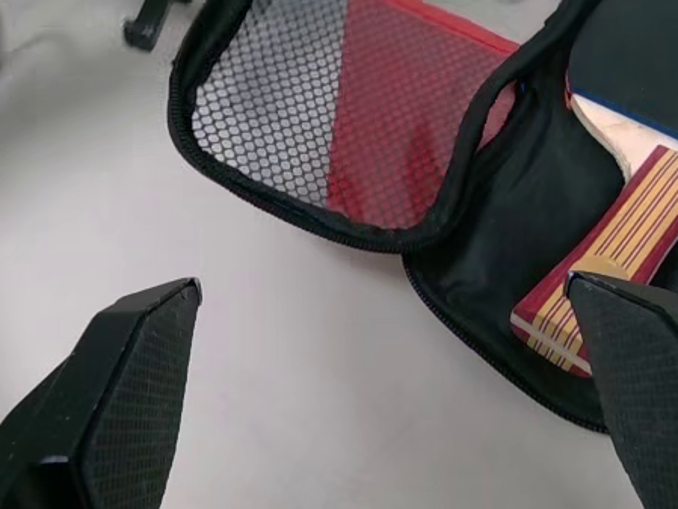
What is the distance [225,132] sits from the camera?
230 mm

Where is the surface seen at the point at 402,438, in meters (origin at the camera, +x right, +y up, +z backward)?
(0.023, -0.067, -0.219)

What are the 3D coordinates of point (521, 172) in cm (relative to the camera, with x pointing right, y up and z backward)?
(7.3, 3.3, -23.9)

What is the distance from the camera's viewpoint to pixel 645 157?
0.224m

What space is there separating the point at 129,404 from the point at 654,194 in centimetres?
20.2

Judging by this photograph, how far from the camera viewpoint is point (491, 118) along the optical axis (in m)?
0.244

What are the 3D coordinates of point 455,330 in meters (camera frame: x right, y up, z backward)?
(0.043, -0.028, -0.224)

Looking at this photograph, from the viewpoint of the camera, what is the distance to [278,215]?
0.725 feet

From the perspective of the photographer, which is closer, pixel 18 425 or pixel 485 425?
pixel 18 425

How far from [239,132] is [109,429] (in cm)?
17.9

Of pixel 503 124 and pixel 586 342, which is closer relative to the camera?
pixel 586 342

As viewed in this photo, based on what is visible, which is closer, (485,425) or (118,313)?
(118,313)

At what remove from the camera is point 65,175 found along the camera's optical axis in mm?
292

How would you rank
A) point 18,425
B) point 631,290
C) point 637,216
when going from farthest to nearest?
point 637,216 → point 631,290 → point 18,425

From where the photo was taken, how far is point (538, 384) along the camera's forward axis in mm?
210

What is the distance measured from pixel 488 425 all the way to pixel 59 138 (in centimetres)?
25.1

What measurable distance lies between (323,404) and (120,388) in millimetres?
164

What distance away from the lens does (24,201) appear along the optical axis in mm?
289

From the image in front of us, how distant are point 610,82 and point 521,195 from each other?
63 millimetres

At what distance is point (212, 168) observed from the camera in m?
0.225

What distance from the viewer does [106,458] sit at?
2.50 inches

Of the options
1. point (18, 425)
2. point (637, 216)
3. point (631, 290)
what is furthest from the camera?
point (637, 216)

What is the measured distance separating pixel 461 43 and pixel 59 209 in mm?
202
